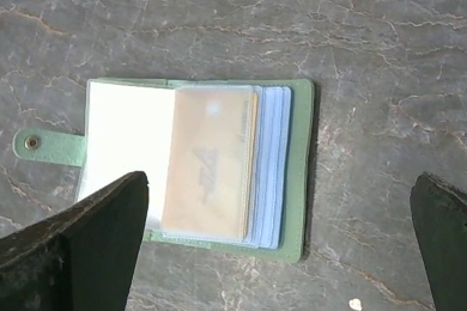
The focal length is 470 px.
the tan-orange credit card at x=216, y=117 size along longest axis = 8.8 cm
